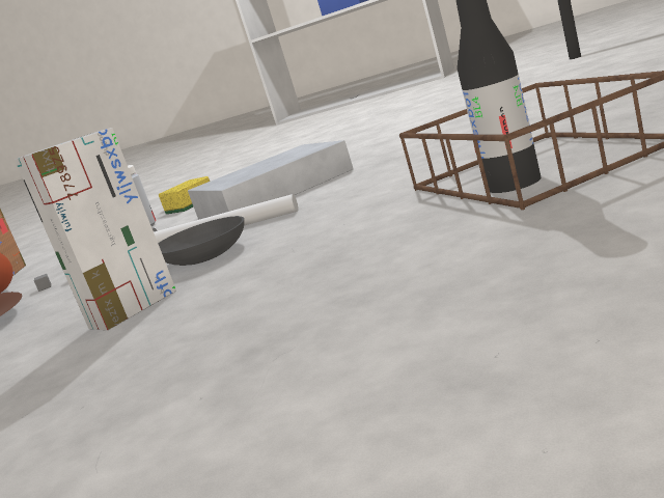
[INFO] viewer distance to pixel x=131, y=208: 28.5 in.
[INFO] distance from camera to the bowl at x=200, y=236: 36.2 in.
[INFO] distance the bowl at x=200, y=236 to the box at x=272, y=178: 7.3 in.
